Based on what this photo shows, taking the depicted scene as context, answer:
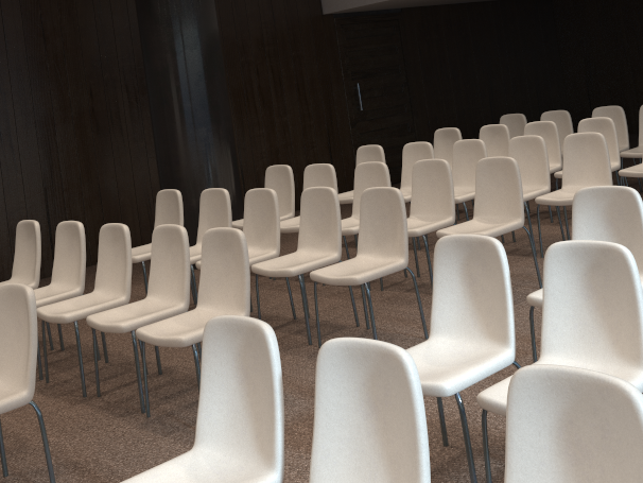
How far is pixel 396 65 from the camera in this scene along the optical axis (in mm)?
13223

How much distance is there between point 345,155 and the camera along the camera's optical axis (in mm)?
12522

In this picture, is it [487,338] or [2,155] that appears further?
[2,155]

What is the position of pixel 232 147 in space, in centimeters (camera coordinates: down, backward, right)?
(-91, -913, -87)

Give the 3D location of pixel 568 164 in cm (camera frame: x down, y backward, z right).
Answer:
(-63, -764, 199)

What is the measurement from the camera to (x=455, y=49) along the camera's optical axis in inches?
553

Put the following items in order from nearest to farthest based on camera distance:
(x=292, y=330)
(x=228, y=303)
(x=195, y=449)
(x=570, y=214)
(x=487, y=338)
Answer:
1. (x=195, y=449)
2. (x=487, y=338)
3. (x=228, y=303)
4. (x=292, y=330)
5. (x=570, y=214)

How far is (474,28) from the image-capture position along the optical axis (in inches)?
565

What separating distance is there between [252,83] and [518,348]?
22.2ft

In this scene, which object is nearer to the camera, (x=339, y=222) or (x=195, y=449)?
(x=195, y=449)

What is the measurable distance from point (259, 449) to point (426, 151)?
595cm

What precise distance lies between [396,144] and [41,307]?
26.3 feet

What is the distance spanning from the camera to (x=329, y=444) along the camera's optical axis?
2825 mm

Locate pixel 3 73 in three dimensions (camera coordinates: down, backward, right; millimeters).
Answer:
(-1666, -9239, -3236)

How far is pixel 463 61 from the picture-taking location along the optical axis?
14.2 metres

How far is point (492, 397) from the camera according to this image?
340 cm

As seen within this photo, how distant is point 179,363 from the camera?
606cm

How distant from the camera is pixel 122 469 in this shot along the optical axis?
4.53 m

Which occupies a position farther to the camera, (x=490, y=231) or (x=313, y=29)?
(x=313, y=29)

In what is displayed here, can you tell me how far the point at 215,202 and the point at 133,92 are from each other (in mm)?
3499

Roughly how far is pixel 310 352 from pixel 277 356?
289cm

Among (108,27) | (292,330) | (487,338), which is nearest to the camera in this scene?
(487,338)

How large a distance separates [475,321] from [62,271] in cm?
352
